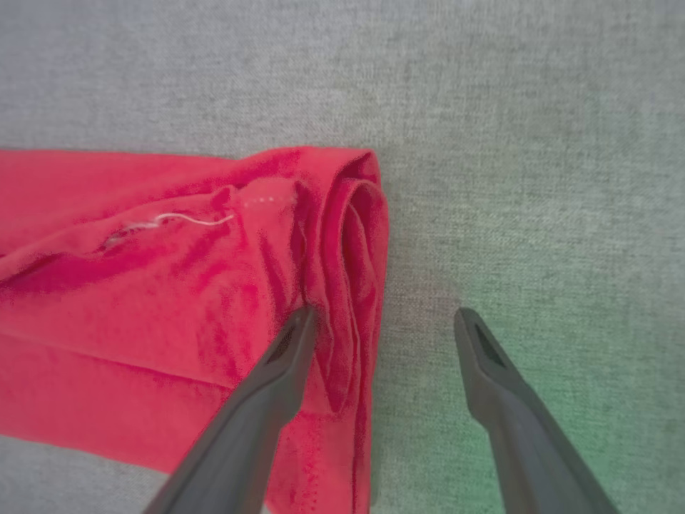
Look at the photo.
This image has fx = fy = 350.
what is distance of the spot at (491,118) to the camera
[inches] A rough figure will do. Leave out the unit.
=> 4
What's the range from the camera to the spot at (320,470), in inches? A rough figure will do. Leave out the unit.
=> 4
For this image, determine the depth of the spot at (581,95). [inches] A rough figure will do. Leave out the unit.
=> 4
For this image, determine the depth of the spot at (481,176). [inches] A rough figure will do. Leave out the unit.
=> 4
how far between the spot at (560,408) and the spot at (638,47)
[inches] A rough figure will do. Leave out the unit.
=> 4
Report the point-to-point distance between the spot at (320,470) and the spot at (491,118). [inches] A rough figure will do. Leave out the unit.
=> 5
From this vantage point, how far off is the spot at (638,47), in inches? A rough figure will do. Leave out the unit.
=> 4
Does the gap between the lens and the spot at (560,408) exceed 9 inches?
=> no
